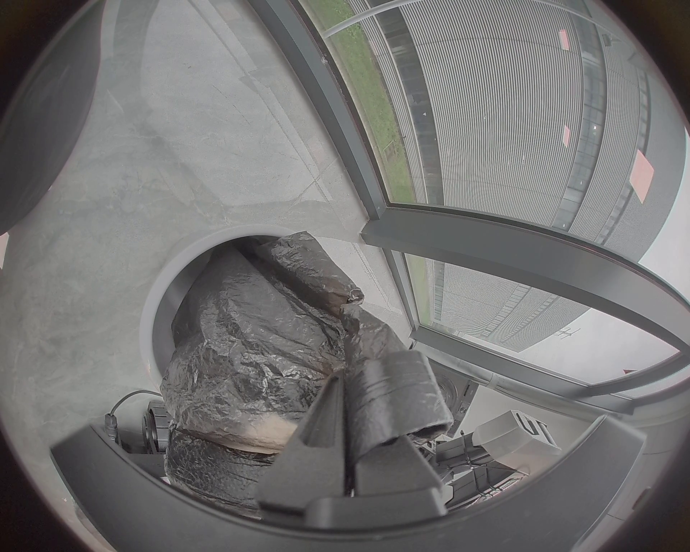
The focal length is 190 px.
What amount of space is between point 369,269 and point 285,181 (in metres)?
0.50

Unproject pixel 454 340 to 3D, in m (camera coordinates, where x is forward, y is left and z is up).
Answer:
(1.591, -1.056, -0.609)

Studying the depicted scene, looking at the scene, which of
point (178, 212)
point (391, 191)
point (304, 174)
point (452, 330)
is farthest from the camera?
point (452, 330)

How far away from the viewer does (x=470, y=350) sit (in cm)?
148.4

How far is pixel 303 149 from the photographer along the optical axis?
0.39m

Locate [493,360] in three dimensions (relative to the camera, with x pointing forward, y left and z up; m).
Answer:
(1.349, -1.371, -0.772)

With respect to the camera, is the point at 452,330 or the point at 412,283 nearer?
the point at 412,283

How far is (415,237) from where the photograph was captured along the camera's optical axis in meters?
0.56

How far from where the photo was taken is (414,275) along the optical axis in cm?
107.2

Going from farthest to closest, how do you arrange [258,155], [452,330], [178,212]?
[452,330] > [258,155] > [178,212]

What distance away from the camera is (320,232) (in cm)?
52.1

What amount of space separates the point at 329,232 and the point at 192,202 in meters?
0.37

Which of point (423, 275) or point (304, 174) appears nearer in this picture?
point (304, 174)

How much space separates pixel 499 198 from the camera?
41.1 centimetres

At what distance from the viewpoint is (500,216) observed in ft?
1.47

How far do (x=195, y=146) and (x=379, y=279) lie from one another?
0.82 m

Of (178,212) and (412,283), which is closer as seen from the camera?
(178,212)

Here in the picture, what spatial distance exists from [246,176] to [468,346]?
2008 mm

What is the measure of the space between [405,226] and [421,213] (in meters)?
0.07

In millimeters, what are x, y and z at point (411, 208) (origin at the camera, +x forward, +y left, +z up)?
(625, -238, 246)

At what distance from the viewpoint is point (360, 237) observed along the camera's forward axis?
26.60 inches

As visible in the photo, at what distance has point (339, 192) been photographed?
0.53 m

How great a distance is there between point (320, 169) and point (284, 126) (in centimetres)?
14.6
